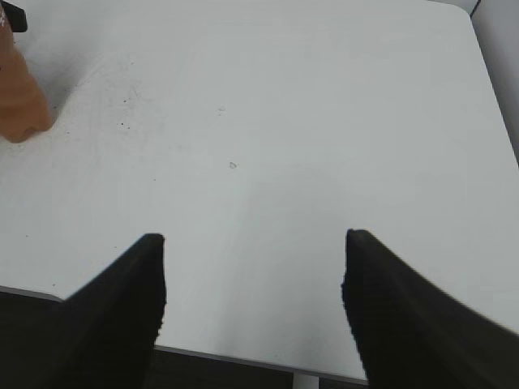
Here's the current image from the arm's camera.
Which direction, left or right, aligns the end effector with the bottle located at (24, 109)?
left
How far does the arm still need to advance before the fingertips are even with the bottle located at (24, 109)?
about 11 inches
